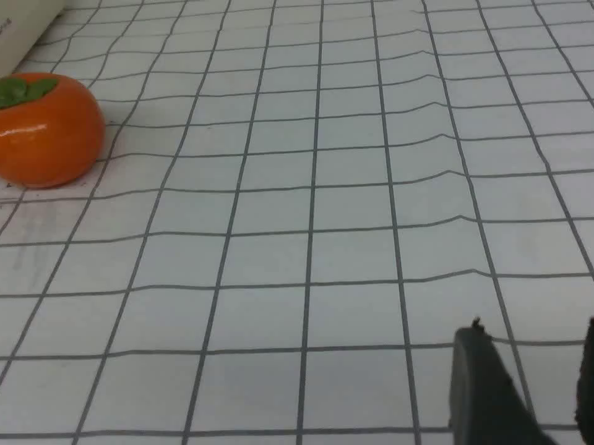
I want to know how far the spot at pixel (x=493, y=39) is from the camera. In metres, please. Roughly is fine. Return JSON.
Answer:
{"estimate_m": 0.47}
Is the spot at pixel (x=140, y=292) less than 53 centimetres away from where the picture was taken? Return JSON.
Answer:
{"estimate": true}
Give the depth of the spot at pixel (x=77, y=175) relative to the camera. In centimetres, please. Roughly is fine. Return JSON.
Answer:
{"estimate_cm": 37}
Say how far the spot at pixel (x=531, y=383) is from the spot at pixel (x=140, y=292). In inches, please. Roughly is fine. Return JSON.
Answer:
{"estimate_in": 8}
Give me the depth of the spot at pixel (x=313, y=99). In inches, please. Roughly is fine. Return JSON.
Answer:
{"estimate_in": 17}
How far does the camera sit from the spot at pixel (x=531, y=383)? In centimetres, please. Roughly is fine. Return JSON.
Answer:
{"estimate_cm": 23}
